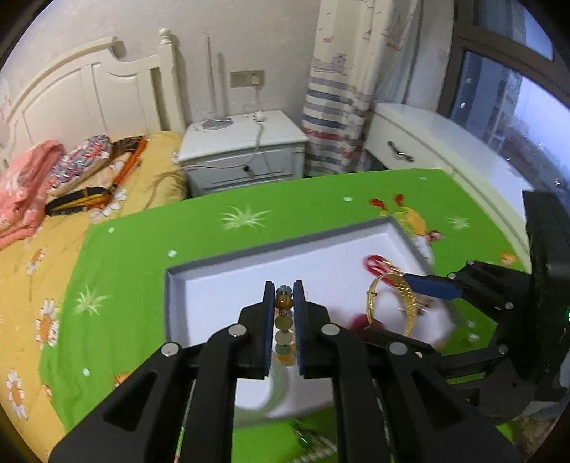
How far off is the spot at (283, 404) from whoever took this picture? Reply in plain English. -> Maybe 15.4 cm.
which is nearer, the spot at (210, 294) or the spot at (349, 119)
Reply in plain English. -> That would be the spot at (210, 294).
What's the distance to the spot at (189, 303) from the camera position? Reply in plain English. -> The camera is 21.8 cm from the spot at (189, 303).
